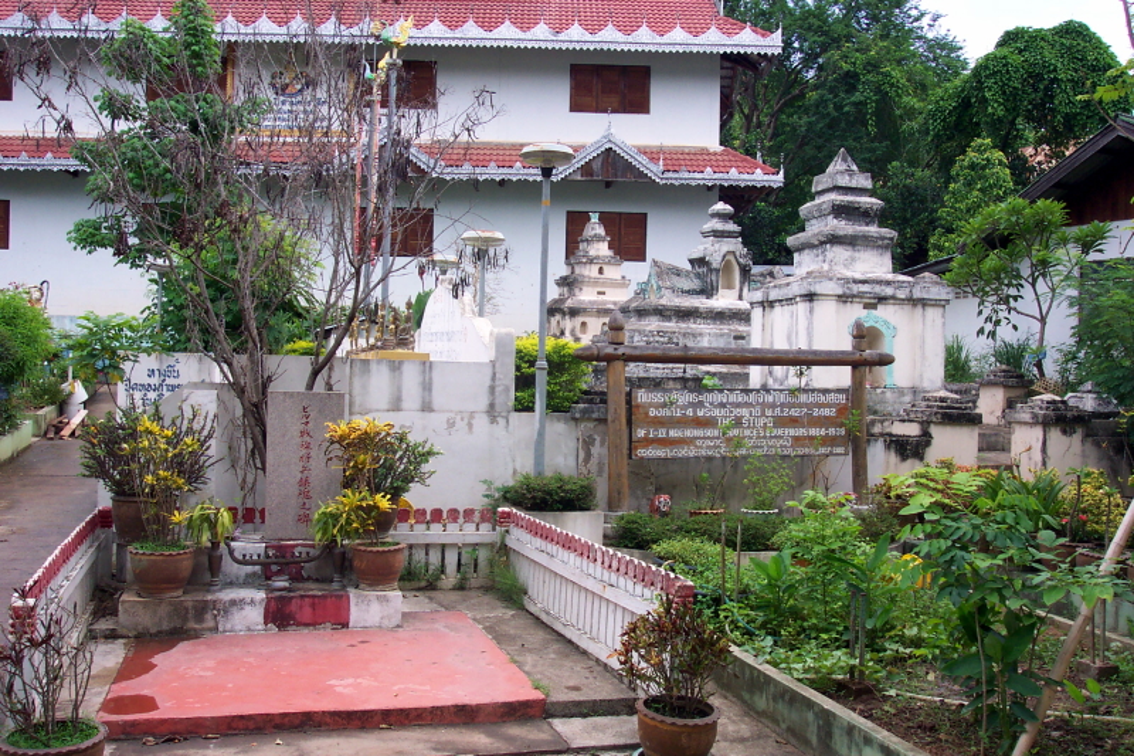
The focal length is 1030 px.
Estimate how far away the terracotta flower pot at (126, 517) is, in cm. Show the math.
Endpoints: (119, 496), (130, 544)
Physical span ~ 40.1 cm
Span in the image = sqrt((130 - 119)**2 + (544 - 496)**2) = 49 px
Distance = focal length * physical span / span in the image = 1030 * 40.1 / 49 = 842.9 cm
